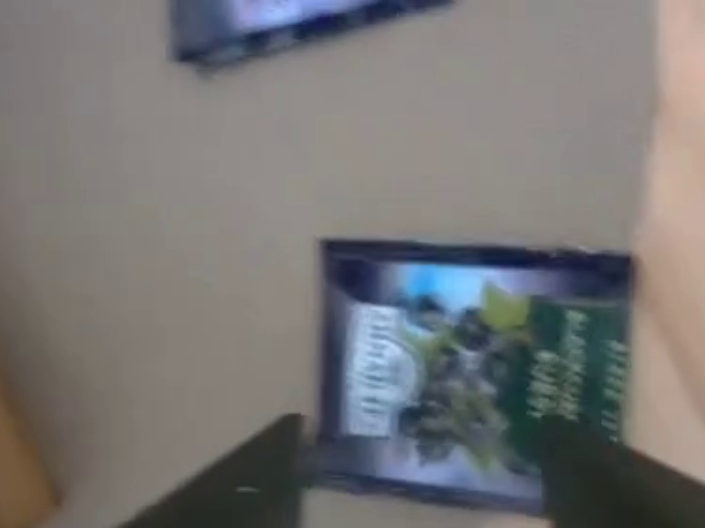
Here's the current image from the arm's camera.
To be level with the dark navy square tea sachet at (472,374), the gripper must still advance 4.5 centimeters.
Measured sideways from the fingers, the position of the dark navy square tea sachet at (472,374) is 1.5 centimeters right.
